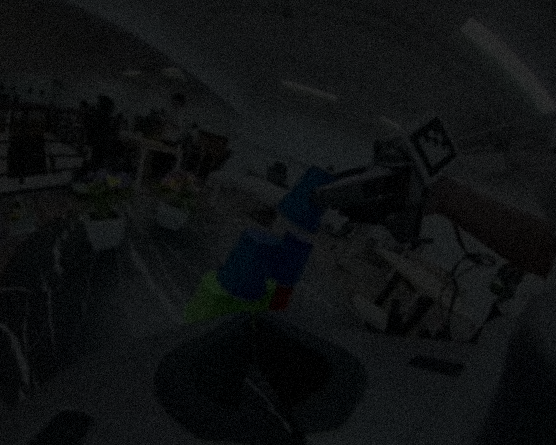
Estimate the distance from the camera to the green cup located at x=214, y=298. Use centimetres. 18.9cm
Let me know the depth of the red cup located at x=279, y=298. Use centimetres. 31.0cm
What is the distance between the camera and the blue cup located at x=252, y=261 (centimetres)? 19.8cm
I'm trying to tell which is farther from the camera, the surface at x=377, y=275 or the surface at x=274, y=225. the surface at x=377, y=275
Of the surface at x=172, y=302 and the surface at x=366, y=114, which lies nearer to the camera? the surface at x=172, y=302
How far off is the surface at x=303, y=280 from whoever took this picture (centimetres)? 47.2cm
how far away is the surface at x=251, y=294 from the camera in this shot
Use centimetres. 20.9cm
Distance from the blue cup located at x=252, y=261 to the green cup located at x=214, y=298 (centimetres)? 6.7cm
